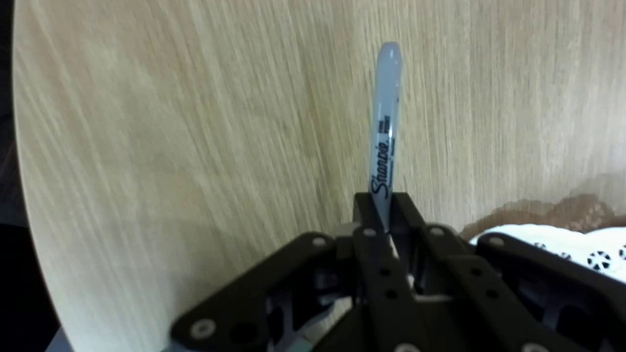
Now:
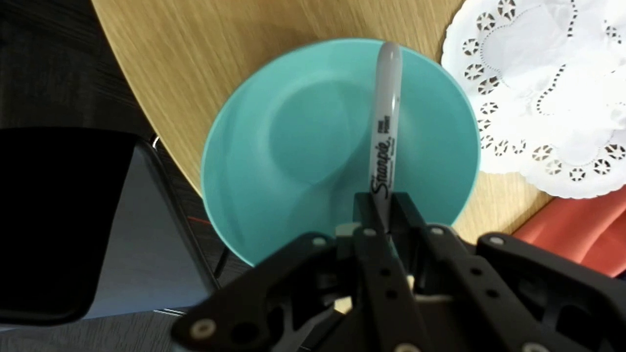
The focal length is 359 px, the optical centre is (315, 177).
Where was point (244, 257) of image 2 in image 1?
out of view
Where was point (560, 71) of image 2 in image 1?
out of view
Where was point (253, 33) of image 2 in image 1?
[186, 286]
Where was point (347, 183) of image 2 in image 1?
out of view
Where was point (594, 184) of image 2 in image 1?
out of view
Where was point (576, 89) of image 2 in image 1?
out of view
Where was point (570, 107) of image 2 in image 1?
out of view
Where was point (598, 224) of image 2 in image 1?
out of view
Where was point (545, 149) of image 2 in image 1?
out of view
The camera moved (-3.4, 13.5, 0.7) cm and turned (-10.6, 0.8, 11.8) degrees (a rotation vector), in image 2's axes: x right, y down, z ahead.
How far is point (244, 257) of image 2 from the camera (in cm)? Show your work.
Same point in image 1: out of view, so can't triangulate
Estimated depth ≈ 23.6 cm
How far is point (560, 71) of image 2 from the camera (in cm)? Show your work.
Same point in image 1: out of view, so can't triangulate
Estimated depth ≈ 25.2 cm
